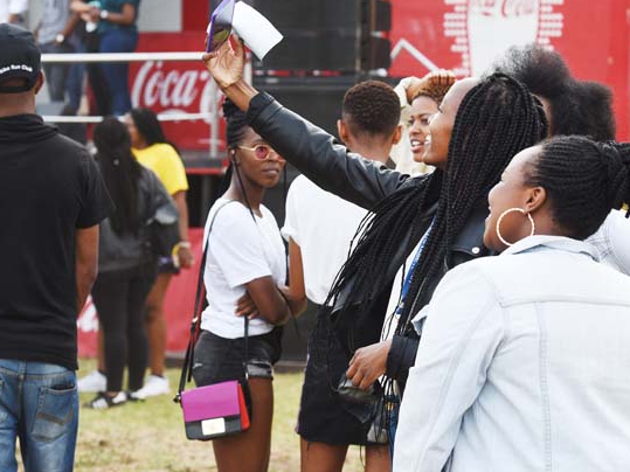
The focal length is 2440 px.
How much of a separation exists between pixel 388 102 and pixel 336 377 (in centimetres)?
132

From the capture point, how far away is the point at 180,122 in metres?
25.5

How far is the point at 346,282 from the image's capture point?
589cm

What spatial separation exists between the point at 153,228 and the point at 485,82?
10.9 metres

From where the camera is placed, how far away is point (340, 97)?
1457 centimetres

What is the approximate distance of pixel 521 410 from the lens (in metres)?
4.39

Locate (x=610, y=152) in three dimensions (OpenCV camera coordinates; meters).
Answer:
(0.58, -0.16, 4.74)

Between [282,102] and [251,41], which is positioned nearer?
[251,41]

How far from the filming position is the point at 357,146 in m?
7.75

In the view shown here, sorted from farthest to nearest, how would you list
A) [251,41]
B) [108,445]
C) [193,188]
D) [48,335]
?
[193,188], [108,445], [48,335], [251,41]

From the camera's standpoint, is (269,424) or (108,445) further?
(108,445)

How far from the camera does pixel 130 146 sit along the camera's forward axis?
15848 millimetres

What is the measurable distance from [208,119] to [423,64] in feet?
12.7

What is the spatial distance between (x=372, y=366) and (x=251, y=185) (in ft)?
9.35

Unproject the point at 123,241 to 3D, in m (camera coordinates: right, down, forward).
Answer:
(-1.25, 0.03, 15.86)

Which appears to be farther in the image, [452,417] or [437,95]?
[437,95]

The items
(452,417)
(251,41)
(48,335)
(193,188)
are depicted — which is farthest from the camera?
(193,188)

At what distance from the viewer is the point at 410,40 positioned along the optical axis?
18.3 metres

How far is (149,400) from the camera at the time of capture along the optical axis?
16.5 m

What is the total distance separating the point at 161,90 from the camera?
2461 centimetres

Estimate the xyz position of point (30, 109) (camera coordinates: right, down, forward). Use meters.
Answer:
(-0.84, -0.38, 7.23)

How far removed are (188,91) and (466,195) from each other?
1901cm

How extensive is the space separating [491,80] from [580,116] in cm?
93
